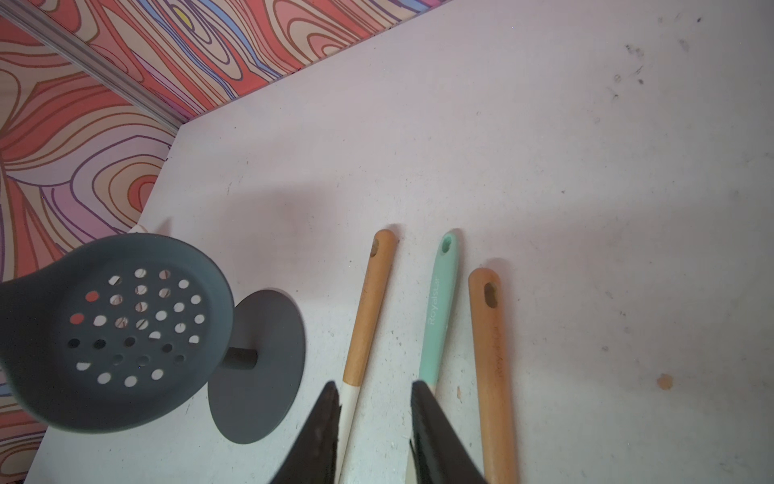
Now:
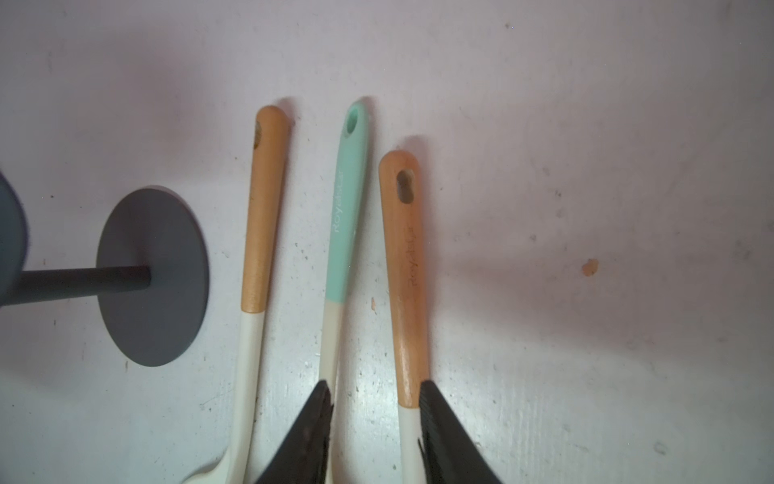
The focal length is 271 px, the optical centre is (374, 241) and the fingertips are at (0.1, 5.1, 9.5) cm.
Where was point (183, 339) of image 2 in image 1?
[273, 418]
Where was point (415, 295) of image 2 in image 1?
[501, 385]
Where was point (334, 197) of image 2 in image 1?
[430, 297]
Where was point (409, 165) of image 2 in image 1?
[494, 279]
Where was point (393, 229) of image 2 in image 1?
[481, 327]
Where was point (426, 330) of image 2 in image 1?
[511, 425]
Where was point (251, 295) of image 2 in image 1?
[354, 368]
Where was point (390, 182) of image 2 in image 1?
[479, 290]
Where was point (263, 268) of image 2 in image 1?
[365, 347]
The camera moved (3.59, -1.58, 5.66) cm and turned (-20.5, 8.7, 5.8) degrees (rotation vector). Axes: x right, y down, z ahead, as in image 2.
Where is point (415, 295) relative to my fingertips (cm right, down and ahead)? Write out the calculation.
In image 1: (501, 385)
Lens distortion: small
With the camera's turn undone = (501, 385) rotated by (20.5, -8.7, -5.8) degrees = (451, 263)
Parallax in x = 451 - 415 = 36 px
Pixels from centre = 451 - 374 = 77 px
Depth = (focal length · move right - pixels from centre · move ahead) / parallax = (271 · 3.59 - 77 · 5.66) / 36 = (972.89 - 435.82) / 36 = 537.07 / 36 = 14.9 cm
Right of the camera ≈ 2.3 cm
Down from the camera ≈ 2.8 cm
Offset = (right, down, depth) - fingertips = (2.3, 2.8, 14.9) - (0.1, 5.1, 9.5) = (2.2, -2.3, 5.4) cm
Between the fingers? no
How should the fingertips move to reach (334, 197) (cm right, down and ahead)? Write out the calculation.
In image 1: (430, 297)
Lens distortion: small
With the camera's turn undone = (430, 297) rotated by (20.5, -8.7, -5.8) degrees = (388, 195)
Parallax in x = 388 - 334 = 54 px
Pixels from centre = 388 - 374 = 14 px
Depth = (focal length · move right - pixels from centre · move ahead) / parallax = (271 · 3.59 - 14 · 5.66) / 54 = (972.89 - 79.24) / 54 = 893.65 / 54 = 16.5 cm
Right of the camera ≈ -2.4 cm
Down from the camera ≈ -2.5 cm
Offset = (right, down, depth) - fingertips = (-2.4, -2.5, 16.5) - (0.1, 5.1, 9.5) = (-2.5, -7.6, 7.0) cm
Between the fingers? no
